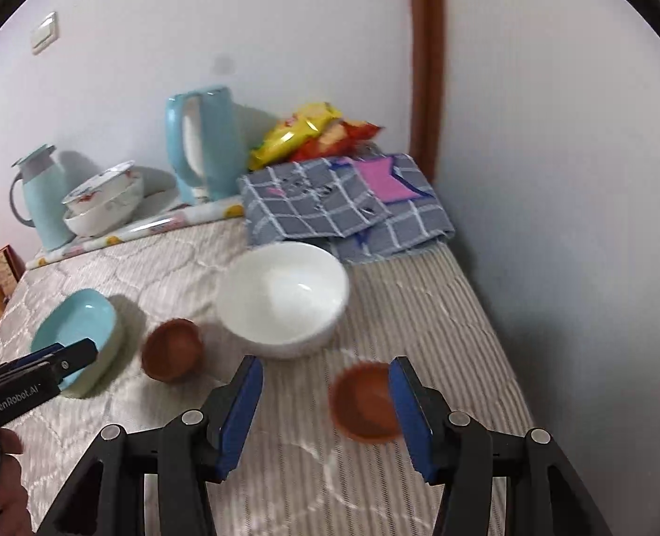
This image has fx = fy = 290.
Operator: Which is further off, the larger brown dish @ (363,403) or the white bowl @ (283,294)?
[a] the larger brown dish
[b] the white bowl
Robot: [b] the white bowl
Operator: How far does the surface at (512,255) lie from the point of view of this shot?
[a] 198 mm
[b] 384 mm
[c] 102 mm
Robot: [b] 384 mm
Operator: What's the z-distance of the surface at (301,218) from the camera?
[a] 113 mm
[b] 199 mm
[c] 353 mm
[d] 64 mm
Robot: [c] 353 mm
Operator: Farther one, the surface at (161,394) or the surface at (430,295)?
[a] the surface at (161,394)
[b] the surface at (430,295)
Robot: [b] the surface at (430,295)
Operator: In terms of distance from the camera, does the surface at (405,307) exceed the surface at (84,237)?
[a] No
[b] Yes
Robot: [a] No
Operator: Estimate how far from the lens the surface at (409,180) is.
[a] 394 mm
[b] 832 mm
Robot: [a] 394 mm
